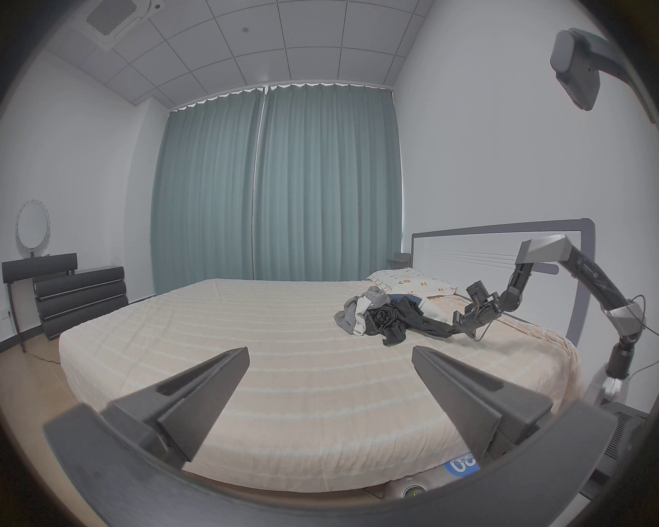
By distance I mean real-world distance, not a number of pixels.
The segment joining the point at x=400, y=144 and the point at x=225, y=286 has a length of 241 cm.
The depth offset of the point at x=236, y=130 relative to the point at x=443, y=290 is 71 cm.
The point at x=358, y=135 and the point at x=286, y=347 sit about 225 cm from each other.
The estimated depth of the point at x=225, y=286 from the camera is 132 cm.
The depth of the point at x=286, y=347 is 54 cm.
